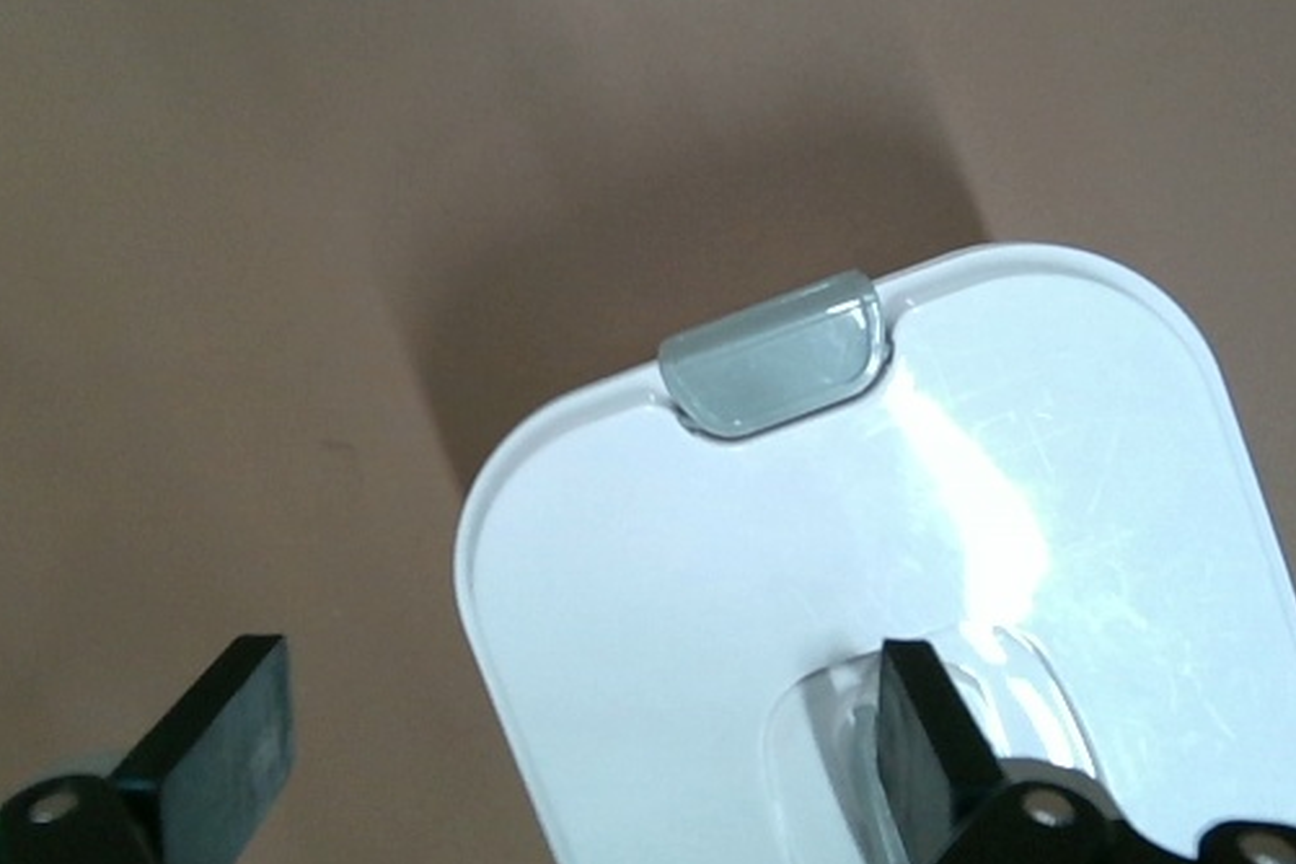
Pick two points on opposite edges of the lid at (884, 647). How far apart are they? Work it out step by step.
Real size ≈ 23.4 cm
Edge pixels: (520, 764), (1269, 525)
Apparent size = √((1269 - 520)² + (764 - 525)²) = 786 px
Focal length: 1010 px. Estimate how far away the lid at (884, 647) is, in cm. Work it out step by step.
Depth = focal length × real size / apparent size = 1010 × 23.4 / 786 = 30.1 cm
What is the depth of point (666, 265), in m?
0.441
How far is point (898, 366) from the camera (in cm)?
28.3
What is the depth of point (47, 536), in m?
0.470
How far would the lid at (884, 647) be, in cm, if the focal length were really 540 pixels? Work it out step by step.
Depth = focal length × real size / apparent size = 540 × 23.4 / 786 = 16.1 cm
